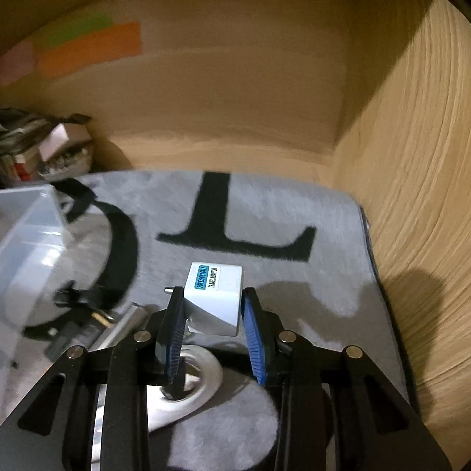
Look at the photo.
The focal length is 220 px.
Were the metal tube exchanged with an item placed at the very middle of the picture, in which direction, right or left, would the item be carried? Left
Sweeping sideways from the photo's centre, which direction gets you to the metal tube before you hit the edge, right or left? Left
